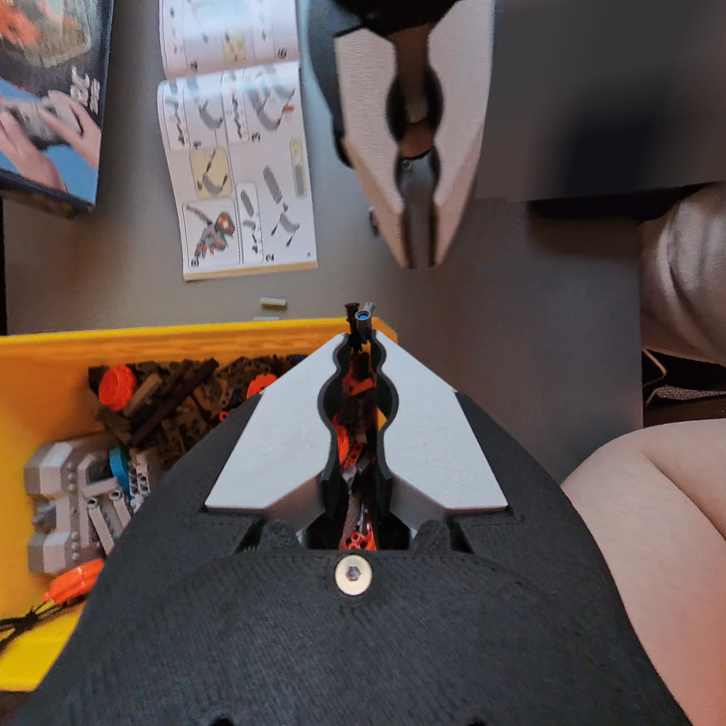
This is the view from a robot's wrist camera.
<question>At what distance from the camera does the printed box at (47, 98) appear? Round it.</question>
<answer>about 9 in</answer>
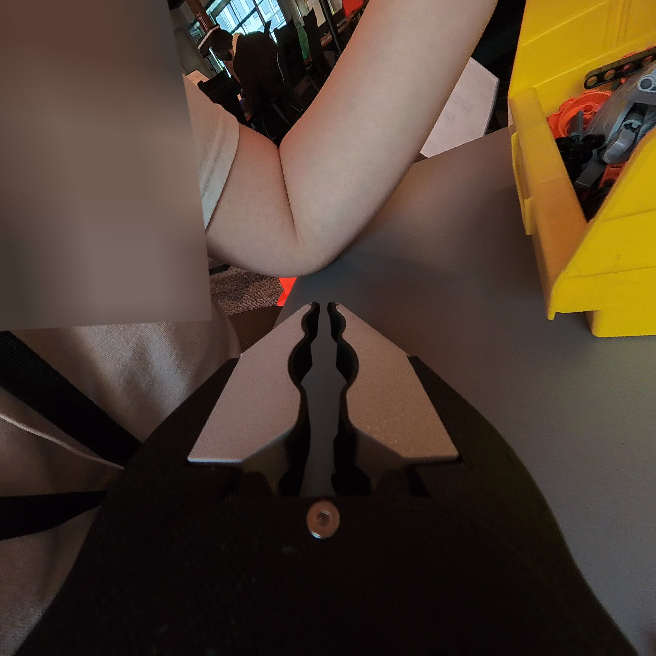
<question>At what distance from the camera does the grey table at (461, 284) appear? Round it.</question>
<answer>about 7 in</answer>
